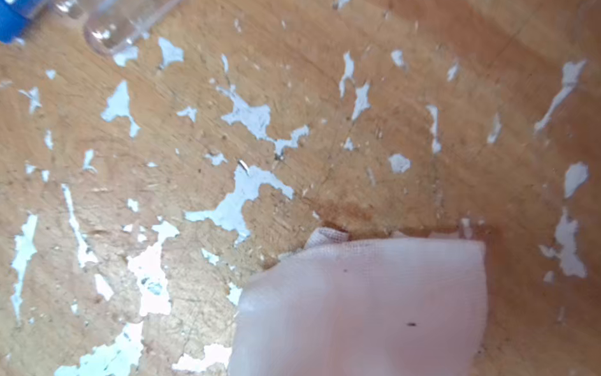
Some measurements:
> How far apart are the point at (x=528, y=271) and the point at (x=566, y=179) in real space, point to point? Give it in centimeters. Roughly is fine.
around 3 cm
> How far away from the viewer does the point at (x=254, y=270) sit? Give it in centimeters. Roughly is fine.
around 14 cm
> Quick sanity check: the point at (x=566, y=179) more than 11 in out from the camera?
no
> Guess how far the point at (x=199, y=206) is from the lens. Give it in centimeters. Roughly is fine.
around 14 cm
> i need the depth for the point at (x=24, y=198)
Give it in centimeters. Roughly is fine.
around 15 cm
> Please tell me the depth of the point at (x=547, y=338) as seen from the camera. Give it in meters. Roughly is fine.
around 0.14 m
